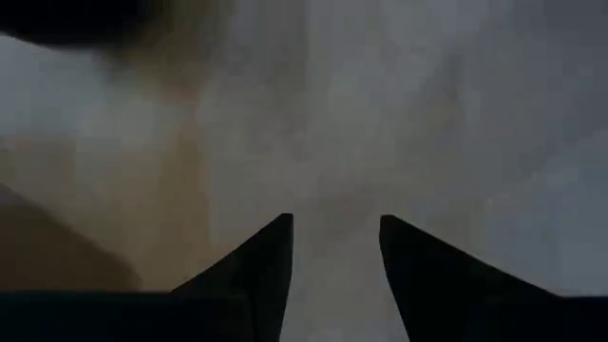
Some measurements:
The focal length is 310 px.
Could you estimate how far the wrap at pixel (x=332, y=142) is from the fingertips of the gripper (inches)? approximately 2.7 in
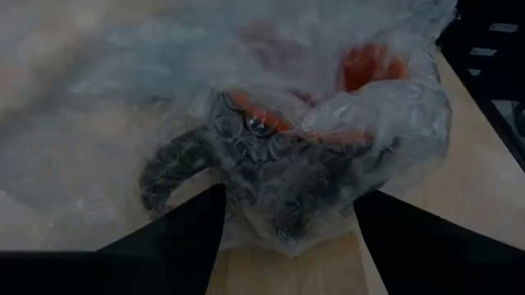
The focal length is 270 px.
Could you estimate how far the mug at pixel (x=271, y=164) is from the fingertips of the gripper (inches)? approximately 0.9 in
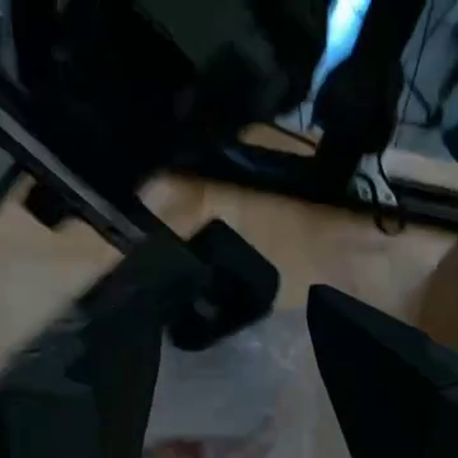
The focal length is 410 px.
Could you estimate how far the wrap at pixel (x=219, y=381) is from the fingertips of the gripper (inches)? approximately 9.3 in
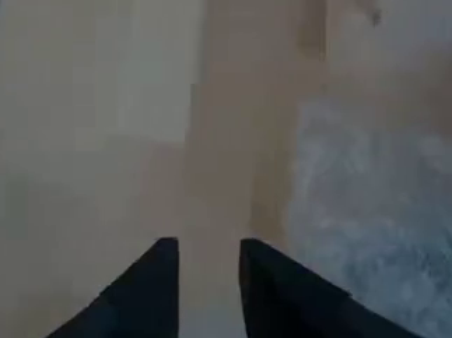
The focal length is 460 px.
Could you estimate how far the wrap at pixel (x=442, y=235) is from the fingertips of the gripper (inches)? approximately 8.9 in
